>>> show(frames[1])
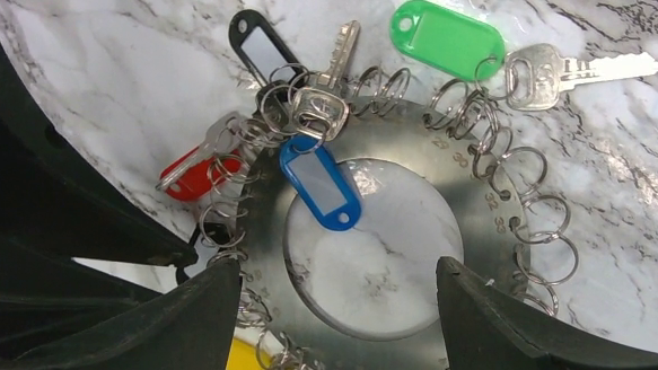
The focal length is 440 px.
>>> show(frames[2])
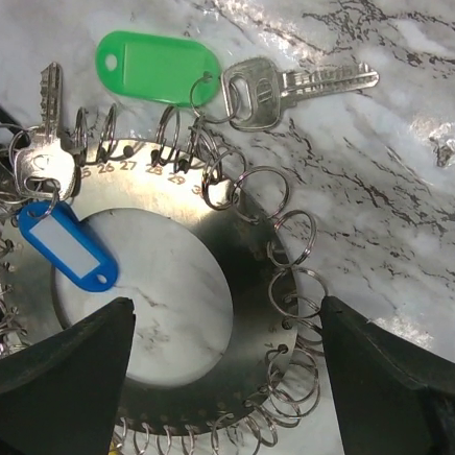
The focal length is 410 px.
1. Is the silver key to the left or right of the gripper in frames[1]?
Right
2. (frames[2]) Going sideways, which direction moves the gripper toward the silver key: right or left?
Left
